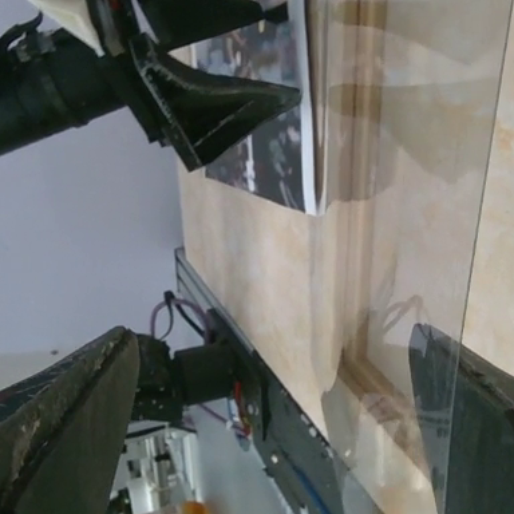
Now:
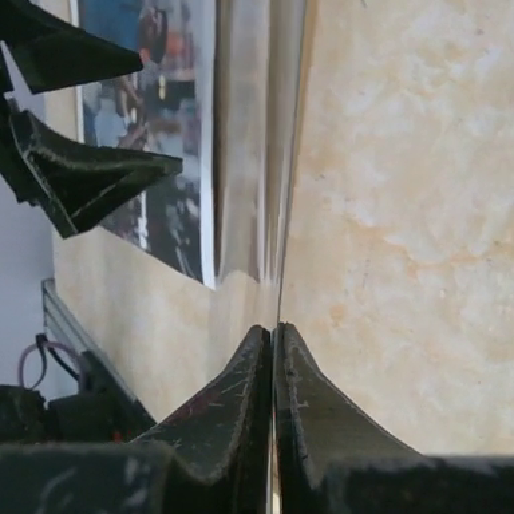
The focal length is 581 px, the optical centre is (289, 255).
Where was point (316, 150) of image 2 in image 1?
[401, 36]
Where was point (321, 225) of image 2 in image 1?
[410, 118]
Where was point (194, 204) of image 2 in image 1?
[295, 129]
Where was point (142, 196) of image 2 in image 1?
[249, 138]
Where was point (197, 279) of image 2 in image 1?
[300, 208]
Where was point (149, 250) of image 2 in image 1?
[257, 192]
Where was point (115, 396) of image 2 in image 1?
[235, 348]
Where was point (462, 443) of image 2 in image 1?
out of view
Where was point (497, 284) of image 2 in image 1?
out of view
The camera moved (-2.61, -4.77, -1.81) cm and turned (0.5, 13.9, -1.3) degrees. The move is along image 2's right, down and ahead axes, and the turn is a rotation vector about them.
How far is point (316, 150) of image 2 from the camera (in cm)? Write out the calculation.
Match in image 1: (401, 36)
Lens distortion: small
Corrected for the turn = (401, 36) rotated by (-0.5, -13.9, 1.3) degrees = (263, 47)
Shift in y = 47 − 150 = -103 px
Pixels from centre = 47 − 255 = -208 px
Depth = (focal length × move down − pixels from centre × move ahead) / shift = (581 × (-4.77) − (-208) × (-1.81)) / (-103) = (-2771.37 − 376.48) / (-103) = -3147.85 / (-103) = 30.6 cm
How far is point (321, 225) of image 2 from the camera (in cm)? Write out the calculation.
Match in image 1: (410, 118)
Lens distortion: small
Corrected for the turn = (410, 118) rotated by (-0.5, -13.9, 1.3) degrees = (270, 127)
Shift in y = 127 − 225 = -98 px
Pixels from centre = 127 − 255 = -128 px
Depth = (focal length × move down − pixels from centre × move ahead) / shift = (581 × (-4.77) − (-128) × (-1.81)) / (-98) = (-2771.37 − 231.68) / (-98) = -3003.05 / (-98) = 30.6 cm
